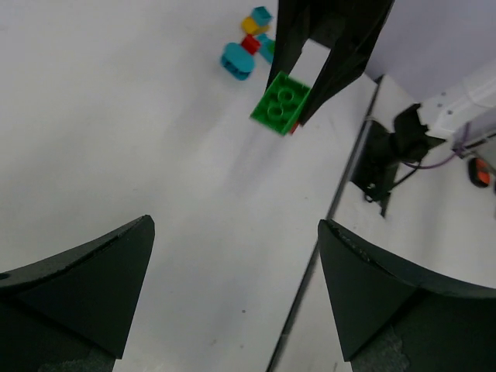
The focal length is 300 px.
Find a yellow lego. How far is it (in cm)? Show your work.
Position in the image: (250, 27)
Edge pixels: (242, 22), (264, 32)
Span in pixels = sqrt((264 - 242)**2 + (32 - 22)**2) = 24 px
Real span ~ 5.1 cm
Distance = focal length * real span / span in pixels = 300 * 5.1 / 24 = 63.8 cm
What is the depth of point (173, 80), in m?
0.496
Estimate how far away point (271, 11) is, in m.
0.682
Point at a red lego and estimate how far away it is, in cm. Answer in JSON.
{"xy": [250, 43], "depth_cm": 53.1}
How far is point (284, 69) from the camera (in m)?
0.274
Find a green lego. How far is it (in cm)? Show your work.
Position in the image: (277, 110)
Edge pixels: (268, 126), (295, 80)
Span in pixels = sqrt((295 - 268)**2 + (126 - 80)**2) = 53 px
Real span ~ 4.5 cm
Distance = focal length * real span / span in pixels = 300 * 4.5 / 53 = 25.5 cm
